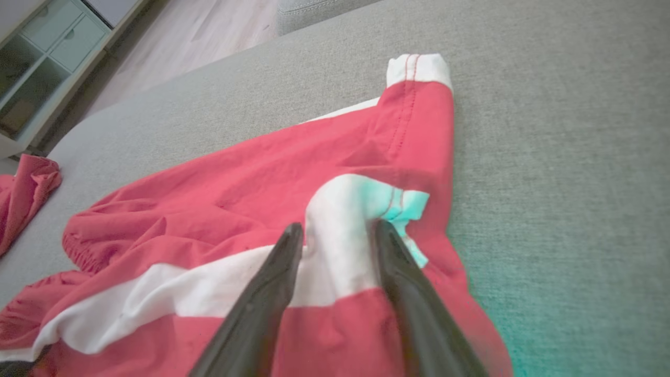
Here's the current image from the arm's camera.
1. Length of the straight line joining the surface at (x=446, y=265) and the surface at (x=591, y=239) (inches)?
2.3
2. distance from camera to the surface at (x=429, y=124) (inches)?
5.0
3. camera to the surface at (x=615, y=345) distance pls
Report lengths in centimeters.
8.3
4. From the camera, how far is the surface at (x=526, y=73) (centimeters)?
13.7
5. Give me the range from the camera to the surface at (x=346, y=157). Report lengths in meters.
0.140
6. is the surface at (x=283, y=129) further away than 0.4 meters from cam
no
